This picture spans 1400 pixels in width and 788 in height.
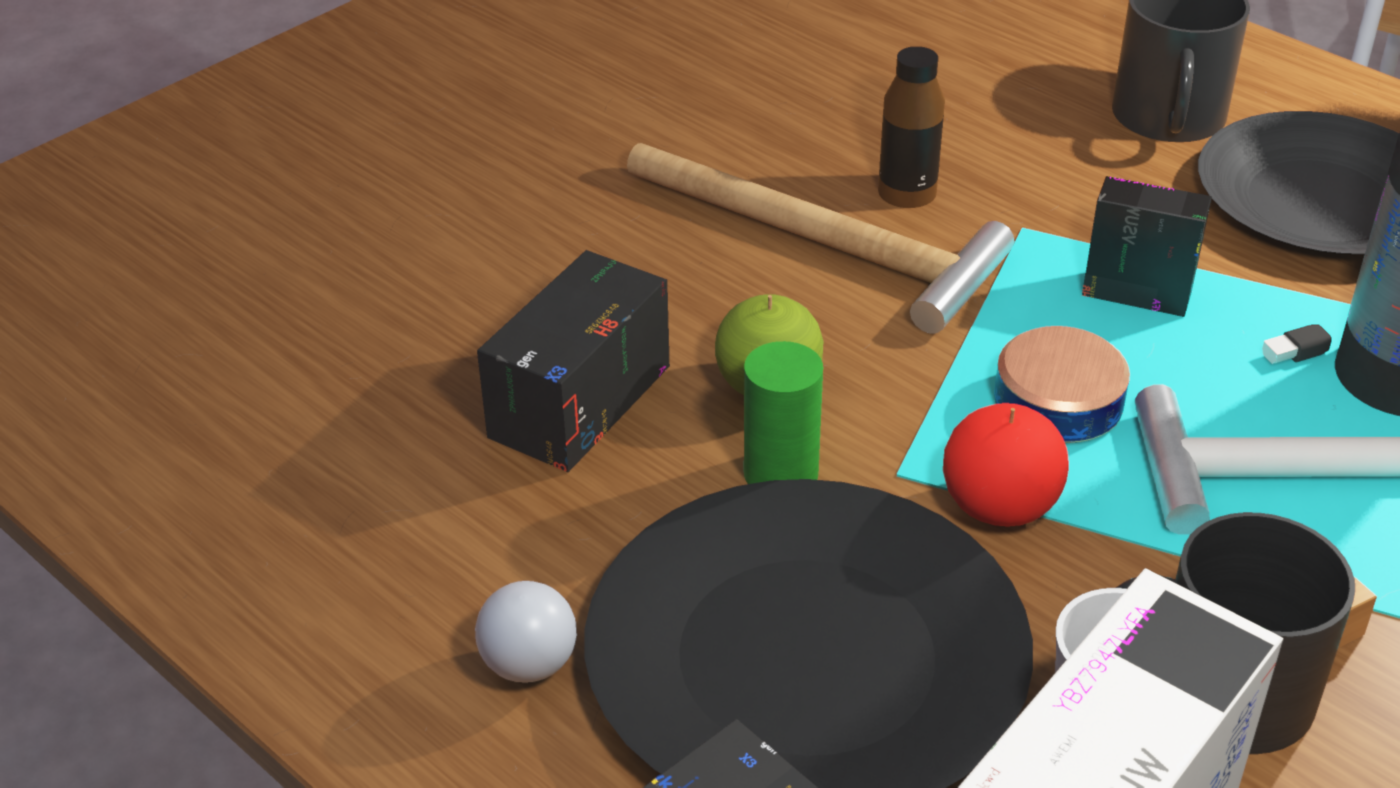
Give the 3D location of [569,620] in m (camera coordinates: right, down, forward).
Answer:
(-0.073, 0.126, 1.026)

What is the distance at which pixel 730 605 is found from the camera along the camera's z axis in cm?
108.2

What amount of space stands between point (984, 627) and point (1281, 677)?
0.559ft

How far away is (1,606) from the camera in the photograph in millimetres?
2045

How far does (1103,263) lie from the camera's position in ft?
4.197

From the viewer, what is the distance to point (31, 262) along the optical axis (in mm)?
1350

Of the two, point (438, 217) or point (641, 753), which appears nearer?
point (641, 753)

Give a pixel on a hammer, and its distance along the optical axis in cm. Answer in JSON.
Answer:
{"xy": [1241, 458], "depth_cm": 114.5}

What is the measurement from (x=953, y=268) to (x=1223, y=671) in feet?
2.050

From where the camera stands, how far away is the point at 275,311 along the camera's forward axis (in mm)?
1304

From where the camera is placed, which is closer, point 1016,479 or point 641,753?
point 641,753

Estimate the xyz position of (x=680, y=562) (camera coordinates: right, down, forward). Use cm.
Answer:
(-1.2, 10.1, 109.9)

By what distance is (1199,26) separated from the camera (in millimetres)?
1479

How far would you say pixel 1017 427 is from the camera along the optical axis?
1.096m

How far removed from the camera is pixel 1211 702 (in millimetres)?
681

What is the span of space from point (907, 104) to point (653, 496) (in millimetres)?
373

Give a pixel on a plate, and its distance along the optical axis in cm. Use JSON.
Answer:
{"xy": [1301, 176], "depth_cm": 140.9}

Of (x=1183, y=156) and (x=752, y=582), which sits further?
(x=1183, y=156)

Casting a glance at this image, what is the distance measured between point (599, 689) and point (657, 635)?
6.0 centimetres
